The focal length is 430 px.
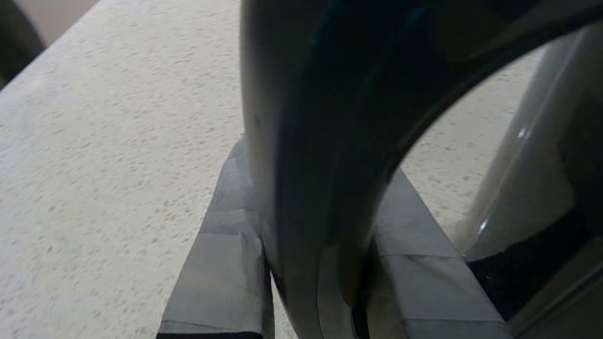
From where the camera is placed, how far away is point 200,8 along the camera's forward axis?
1.312 feet

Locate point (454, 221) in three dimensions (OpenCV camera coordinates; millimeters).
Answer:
(85, 29, 251)

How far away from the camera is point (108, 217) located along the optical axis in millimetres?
278

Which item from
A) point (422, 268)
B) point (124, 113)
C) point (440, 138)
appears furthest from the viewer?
point (124, 113)

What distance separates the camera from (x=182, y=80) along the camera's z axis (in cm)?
34.6

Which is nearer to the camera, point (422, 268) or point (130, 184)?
point (422, 268)

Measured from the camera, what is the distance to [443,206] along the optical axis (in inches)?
10.07

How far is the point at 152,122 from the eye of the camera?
323mm

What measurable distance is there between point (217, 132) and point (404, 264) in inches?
9.53

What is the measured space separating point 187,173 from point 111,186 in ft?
0.18

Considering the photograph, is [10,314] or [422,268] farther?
[10,314]

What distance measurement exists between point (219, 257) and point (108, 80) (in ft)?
1.06

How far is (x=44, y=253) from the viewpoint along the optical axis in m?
0.27

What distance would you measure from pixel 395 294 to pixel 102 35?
40.8 centimetres

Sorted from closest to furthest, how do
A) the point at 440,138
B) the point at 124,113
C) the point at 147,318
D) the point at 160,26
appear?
the point at 147,318 → the point at 440,138 → the point at 124,113 → the point at 160,26

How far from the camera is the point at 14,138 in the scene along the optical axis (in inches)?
13.15

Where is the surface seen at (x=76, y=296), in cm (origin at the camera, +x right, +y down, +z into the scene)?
(-13.6, 7.6, 25.0)

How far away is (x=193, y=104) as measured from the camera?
1.076ft

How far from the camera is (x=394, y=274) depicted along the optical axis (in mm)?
83

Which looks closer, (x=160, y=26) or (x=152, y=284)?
(x=152, y=284)

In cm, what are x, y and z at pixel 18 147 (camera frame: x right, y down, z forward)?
(-22.7, -1.8, 32.8)

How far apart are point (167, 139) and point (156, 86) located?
0.06 meters

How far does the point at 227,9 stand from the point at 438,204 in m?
0.26
